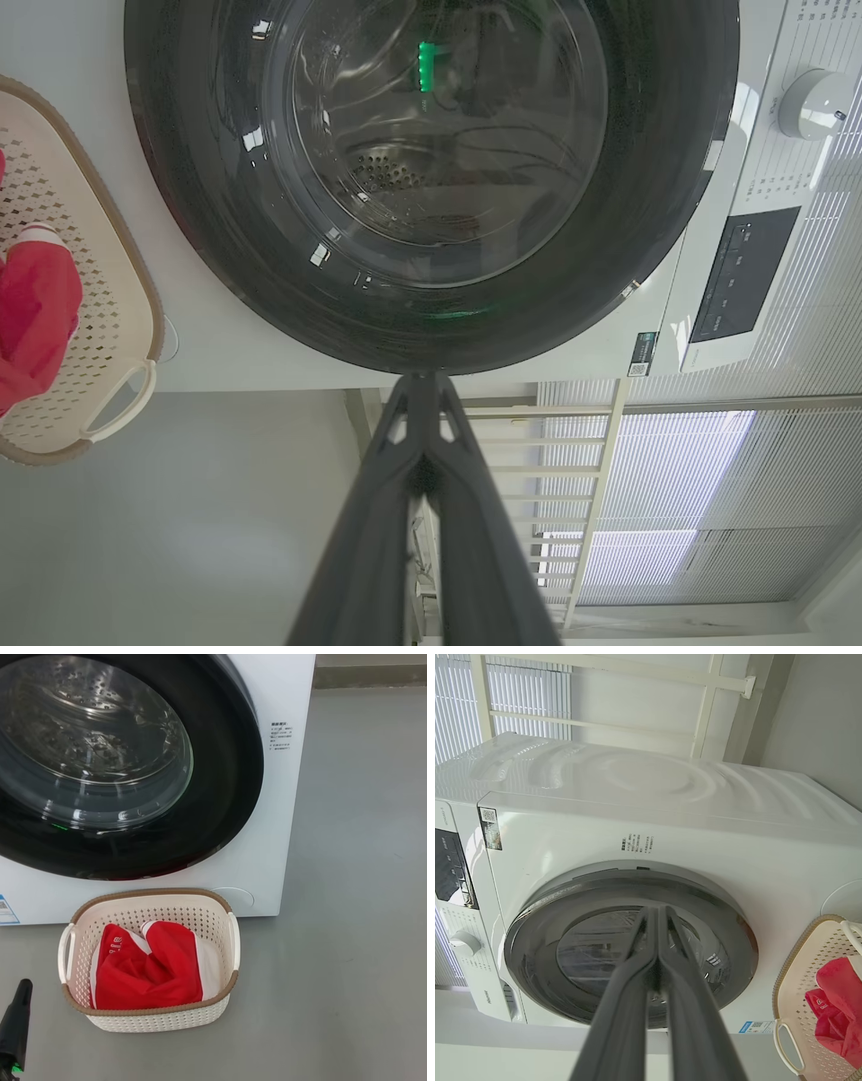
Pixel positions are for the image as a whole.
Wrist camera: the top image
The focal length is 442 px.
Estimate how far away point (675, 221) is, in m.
0.373
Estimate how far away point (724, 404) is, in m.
1.698
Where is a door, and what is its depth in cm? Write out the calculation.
Position in the image: (206, 222)
Endpoints: (160, 186), (702, 186)
Size in pixels = 702 - 160 = 542 px
Real size ≈ 45.9 cm
Distance from the camera = focal length · real size / size in pixels = 442 · 45.9 / 542 = 37.4 cm
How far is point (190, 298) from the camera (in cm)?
48.5
